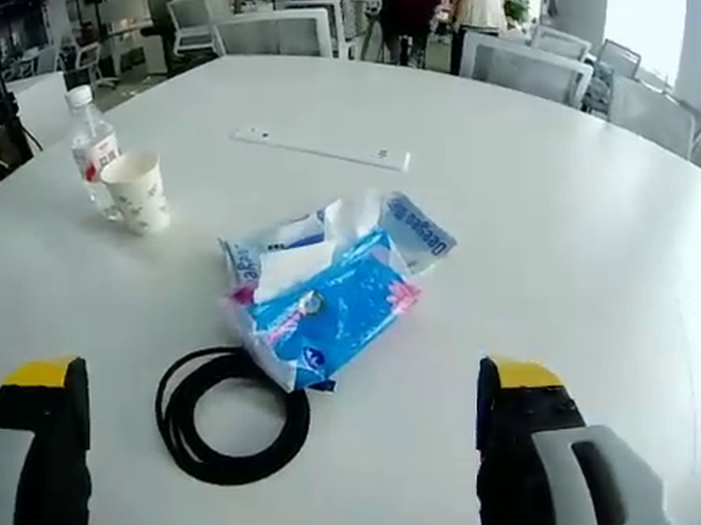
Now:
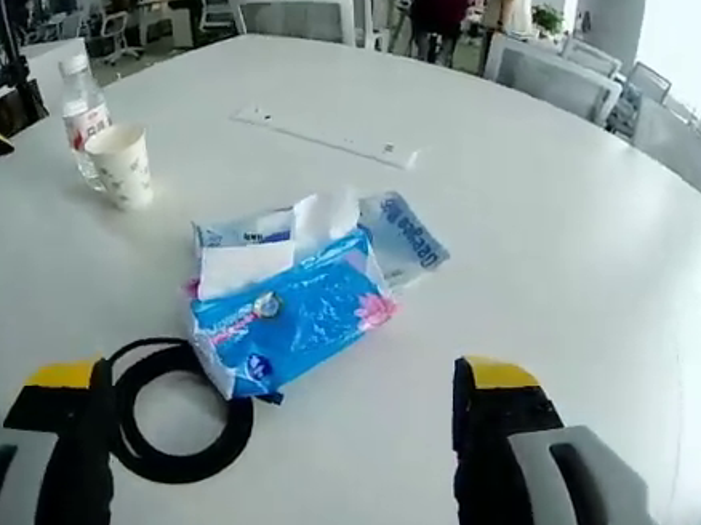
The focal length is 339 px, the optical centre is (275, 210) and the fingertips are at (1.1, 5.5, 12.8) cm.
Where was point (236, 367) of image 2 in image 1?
[295, 359]
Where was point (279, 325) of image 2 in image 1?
[323, 319]
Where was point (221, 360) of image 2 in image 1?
[278, 357]
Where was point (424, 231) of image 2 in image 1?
[431, 223]
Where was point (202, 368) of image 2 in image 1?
[259, 368]
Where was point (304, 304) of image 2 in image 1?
[342, 299]
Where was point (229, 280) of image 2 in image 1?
[280, 282]
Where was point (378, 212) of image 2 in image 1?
[386, 211]
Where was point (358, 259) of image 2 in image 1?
[381, 253]
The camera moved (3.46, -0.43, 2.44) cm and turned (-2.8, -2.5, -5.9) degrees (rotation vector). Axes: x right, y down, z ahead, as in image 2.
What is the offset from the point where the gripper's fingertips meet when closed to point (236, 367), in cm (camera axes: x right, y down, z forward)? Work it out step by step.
Match in image 1: (295, 359)
Lens distortion: small
Corrected for the turn = (295, 359) rotated by (2.8, 2.5, 5.9) degrees = (295, 342)
Parallax in x = 295 - 236 = 59 px
Pixels from centre = 295 - 275 = 20 px
Depth = (focal length * move right - pixels from centre * move ahead) / parallax = (339 * 3.46 - 20 * 2.44) / 59 = (1172.94 - 48.8) / 59 = 1124.14 / 59 = 19.1 cm
Right of the camera ~ -2.4 cm
Down from the camera ~ 9.7 cm
From the fingertips = (right, down, depth) - fingertips = (-2.4, 9.7, 19.1) - (1.1, 5.5, 12.8) = (-3.5, 4.2, 6.3) cm
If I closed now, would that point be between the fingertips? no
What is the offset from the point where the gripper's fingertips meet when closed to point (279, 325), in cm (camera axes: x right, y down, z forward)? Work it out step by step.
Match in image 1: (323, 319)
Lens distortion: small
Corrected for the turn = (323, 319) rotated by (2.8, 2.5, 5.9) degrees = (327, 307)
Parallax in x = 327 - 279 = 48 px
Pixels from centre = 327 - 275 = 52 px
Depth = (focal length * move right - pixels from centre * move ahead) / parallax = (339 * 3.46 - 52 * 2.44) / 48 = (1172.94 - 126.88) / 48 = 1046.06 / 48 = 21.8 cm
Right of the camera ~ 0.2 cm
Down from the camera ~ 7.7 cm
From the fingertips = (right, down, depth) - fingertips = (0.2, 7.7, 21.8) - (1.1, 5.5, 12.8) = (-0.9, 2.2, 9.0) cm
If I closed now, would that point be between the fingertips? no
